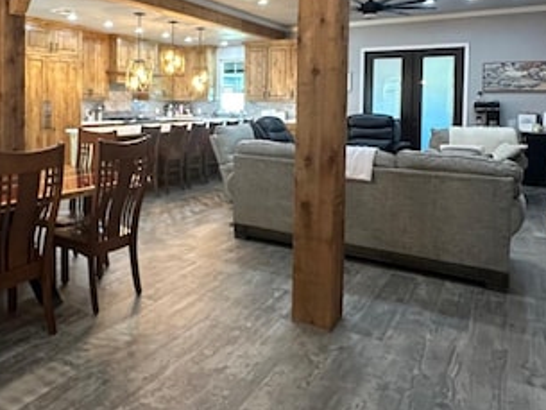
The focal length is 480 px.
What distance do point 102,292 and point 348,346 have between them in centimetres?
157

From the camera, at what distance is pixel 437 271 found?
397 centimetres

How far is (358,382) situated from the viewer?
2.49m

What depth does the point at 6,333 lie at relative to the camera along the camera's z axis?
2.57 m

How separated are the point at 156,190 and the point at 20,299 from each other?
3.59 m

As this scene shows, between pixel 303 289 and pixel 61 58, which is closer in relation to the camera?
pixel 303 289

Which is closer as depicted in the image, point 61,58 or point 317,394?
point 317,394

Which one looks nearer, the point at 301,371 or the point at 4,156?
the point at 4,156

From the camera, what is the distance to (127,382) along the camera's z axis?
89.3 inches

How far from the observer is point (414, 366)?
105 inches

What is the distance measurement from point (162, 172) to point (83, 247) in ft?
12.4

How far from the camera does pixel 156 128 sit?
6949 millimetres

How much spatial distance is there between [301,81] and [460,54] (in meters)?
6.58

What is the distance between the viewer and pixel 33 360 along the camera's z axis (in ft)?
7.70

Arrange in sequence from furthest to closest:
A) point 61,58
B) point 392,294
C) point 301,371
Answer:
point 61,58 > point 392,294 > point 301,371

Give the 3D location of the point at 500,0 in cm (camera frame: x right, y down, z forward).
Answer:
(322, -302, 721)

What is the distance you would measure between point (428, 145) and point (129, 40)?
5.74m

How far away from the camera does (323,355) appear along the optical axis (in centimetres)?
269

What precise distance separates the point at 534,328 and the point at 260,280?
1614mm

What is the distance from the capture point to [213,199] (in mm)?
6247

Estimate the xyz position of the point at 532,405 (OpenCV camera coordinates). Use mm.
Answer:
(1043, 797, 2447)

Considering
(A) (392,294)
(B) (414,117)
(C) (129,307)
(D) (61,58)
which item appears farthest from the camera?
(B) (414,117)

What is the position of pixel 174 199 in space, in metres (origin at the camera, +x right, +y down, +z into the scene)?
(-1.31, -0.09, 6.13)
